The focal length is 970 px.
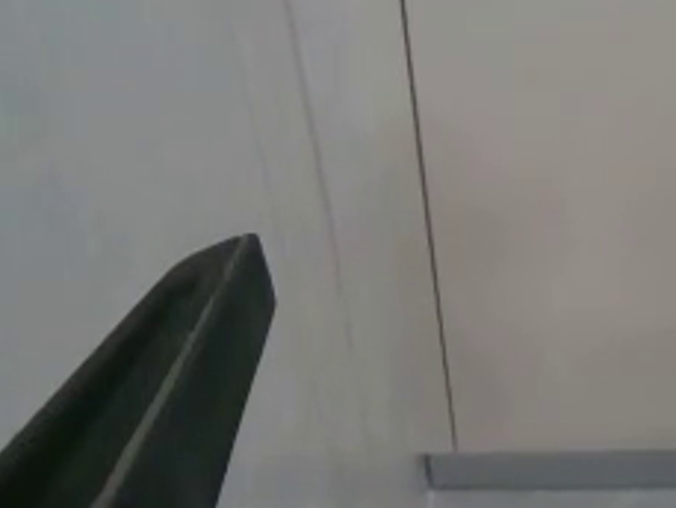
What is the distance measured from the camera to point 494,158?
0.62 metres

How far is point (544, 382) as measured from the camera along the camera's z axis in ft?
2.40

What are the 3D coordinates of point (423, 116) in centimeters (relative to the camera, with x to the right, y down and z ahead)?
(5.5, -8.6, 61.4)

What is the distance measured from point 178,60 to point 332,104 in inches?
7.68

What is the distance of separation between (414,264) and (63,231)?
0.43m

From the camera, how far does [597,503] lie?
836 millimetres

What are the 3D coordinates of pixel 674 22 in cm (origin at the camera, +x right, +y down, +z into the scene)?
(20.0, -14.0, 55.6)

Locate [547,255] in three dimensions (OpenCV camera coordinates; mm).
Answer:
(146, 0, 661)

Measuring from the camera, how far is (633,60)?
1.878 feet

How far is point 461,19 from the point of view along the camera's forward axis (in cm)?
57.4

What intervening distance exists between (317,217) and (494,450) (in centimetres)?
35.6

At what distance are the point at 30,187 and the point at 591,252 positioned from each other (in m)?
0.47

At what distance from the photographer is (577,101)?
0.59m

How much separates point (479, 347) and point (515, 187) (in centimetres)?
14.0

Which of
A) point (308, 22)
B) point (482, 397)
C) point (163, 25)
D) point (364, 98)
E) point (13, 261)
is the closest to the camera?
point (13, 261)

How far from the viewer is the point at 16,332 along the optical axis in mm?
246

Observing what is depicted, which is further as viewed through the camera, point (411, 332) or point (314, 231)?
point (411, 332)

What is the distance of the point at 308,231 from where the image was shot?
48.2 centimetres

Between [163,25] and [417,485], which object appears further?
[417,485]

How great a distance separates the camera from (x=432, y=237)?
0.66 m

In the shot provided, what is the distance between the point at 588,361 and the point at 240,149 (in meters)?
0.41

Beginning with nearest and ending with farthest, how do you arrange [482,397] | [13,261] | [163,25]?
[13,261], [163,25], [482,397]

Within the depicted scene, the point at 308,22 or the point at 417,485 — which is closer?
the point at 308,22
